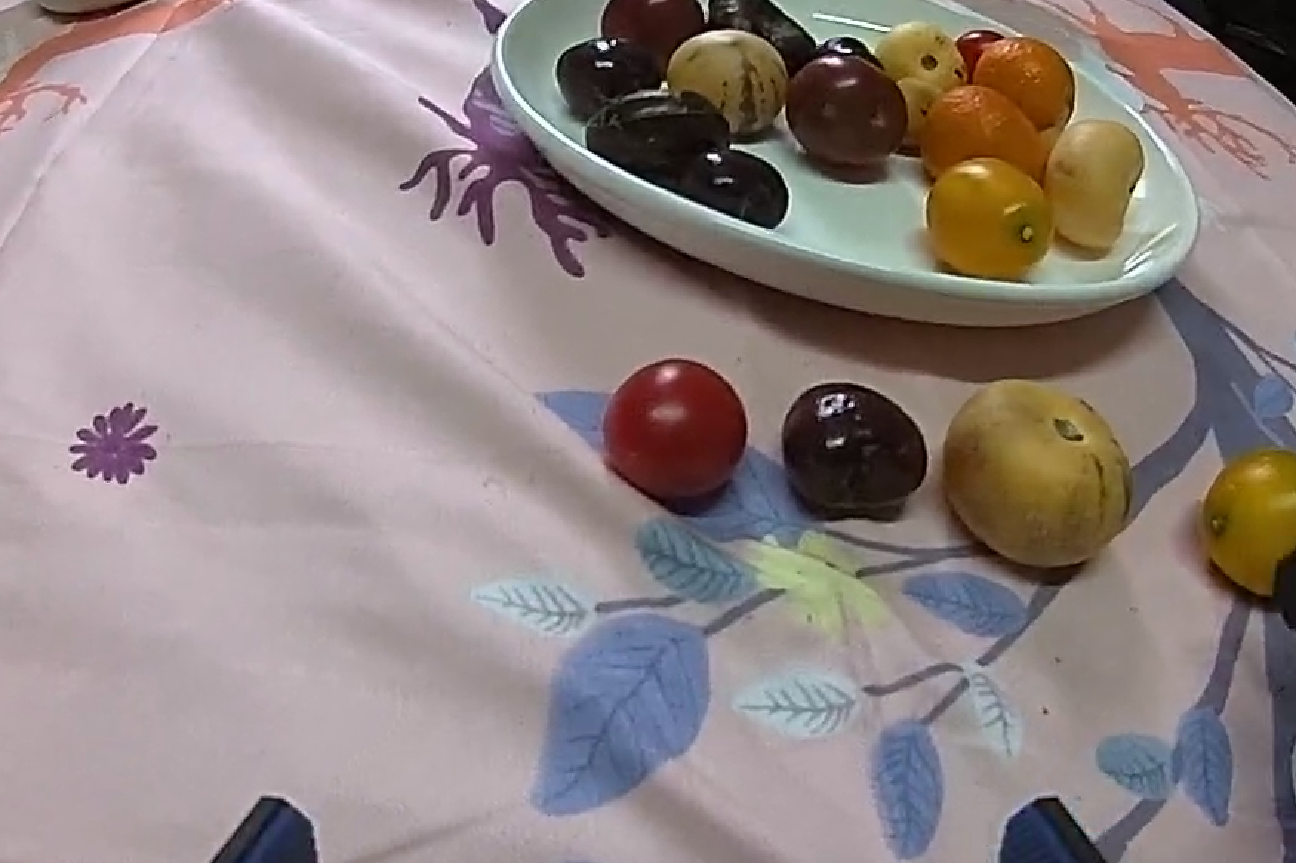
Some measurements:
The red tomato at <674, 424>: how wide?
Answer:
roughly 0.030 metres
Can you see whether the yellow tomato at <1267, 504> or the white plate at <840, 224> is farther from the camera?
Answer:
That's the white plate.
